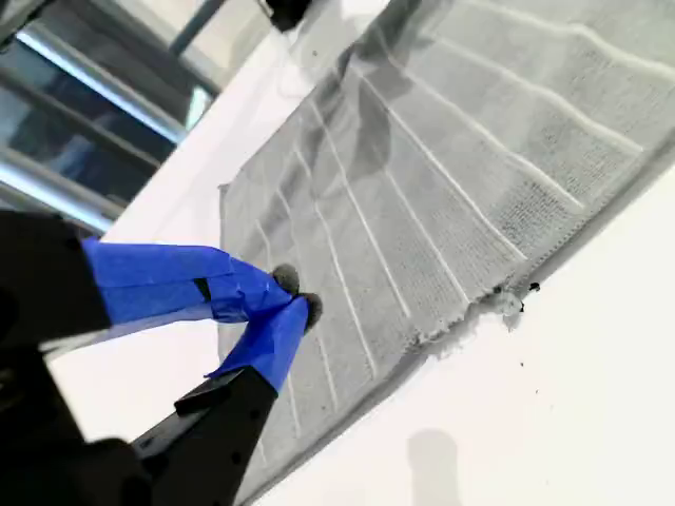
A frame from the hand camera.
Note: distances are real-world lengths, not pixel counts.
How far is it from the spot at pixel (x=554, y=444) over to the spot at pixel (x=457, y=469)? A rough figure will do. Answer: 34 millimetres.
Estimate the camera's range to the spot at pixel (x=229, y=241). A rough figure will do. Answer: 372 millimetres.
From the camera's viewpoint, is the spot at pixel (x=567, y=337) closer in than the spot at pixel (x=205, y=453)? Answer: No.
